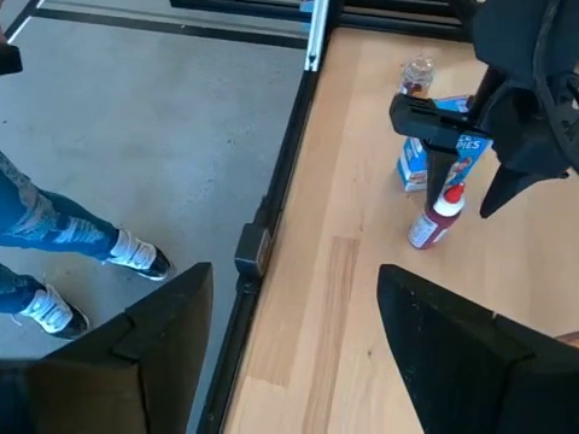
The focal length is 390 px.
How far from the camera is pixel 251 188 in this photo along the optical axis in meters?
1.486

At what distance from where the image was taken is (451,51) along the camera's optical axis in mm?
616

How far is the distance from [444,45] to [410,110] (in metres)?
0.374

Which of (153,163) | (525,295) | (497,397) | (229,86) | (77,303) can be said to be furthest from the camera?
(229,86)

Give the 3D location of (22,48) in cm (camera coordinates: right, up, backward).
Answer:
(-133.7, 84.3, -184.7)

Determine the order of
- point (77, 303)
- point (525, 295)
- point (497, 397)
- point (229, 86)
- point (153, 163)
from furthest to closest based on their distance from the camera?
point (229, 86)
point (153, 163)
point (77, 303)
point (525, 295)
point (497, 397)

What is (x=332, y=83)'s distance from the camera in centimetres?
59.1

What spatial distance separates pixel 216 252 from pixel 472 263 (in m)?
1.028

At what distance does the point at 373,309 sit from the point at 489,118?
22.5 cm

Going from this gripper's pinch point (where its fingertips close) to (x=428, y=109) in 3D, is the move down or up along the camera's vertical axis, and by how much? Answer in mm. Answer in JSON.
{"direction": "up", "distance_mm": 109}

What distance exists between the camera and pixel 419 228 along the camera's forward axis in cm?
44.2

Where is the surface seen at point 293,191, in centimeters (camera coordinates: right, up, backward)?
(0.5, 3.4, -50.9)

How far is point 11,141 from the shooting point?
1.595 metres

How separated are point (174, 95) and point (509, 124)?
1.623m

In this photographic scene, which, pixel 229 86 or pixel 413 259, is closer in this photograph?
pixel 413 259

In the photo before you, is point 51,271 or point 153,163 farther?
point 153,163

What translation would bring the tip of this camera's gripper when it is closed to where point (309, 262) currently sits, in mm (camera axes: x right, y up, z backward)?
(20, -35, -355)

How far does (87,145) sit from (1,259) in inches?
21.75

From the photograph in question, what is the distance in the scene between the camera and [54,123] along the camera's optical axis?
1638 millimetres

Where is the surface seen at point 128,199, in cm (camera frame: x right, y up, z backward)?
(-62.1, 6.7, -146.7)

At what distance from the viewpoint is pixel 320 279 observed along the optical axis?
456 millimetres

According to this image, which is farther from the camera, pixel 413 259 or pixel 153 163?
pixel 153 163

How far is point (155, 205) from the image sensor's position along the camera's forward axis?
4.778 ft

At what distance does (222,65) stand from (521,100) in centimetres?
166.4

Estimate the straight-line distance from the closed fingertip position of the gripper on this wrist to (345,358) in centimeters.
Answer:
33.8

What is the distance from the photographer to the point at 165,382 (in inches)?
2.67

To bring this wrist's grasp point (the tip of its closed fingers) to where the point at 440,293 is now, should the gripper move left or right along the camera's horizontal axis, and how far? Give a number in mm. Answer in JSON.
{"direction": "right", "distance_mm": 30}
